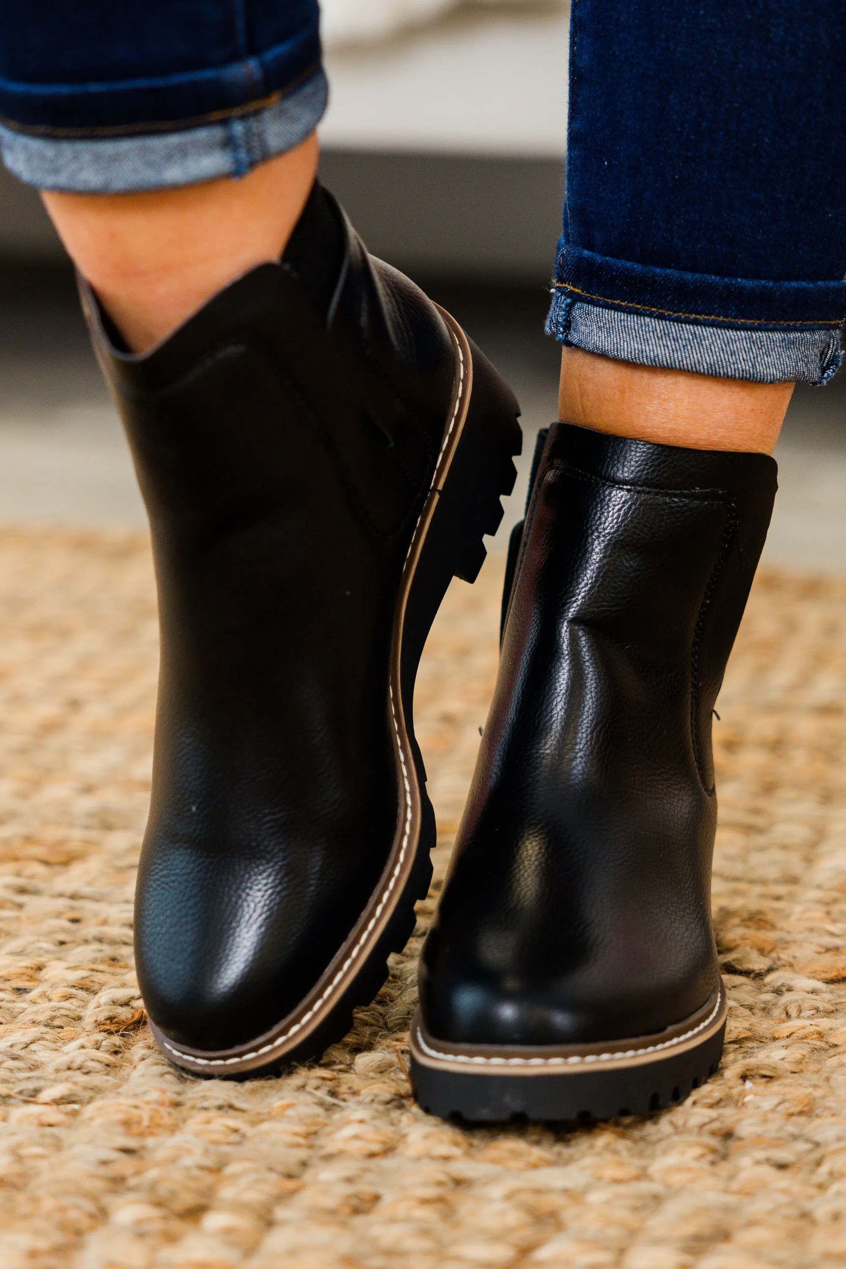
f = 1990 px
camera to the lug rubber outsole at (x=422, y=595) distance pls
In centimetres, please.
63.7
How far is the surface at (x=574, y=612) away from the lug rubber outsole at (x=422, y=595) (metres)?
0.061
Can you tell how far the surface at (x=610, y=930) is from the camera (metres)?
0.561
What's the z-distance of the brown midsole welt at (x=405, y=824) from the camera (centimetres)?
60.6
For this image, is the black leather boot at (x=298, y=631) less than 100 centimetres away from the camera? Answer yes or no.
Yes
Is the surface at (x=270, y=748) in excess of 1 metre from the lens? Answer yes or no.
No
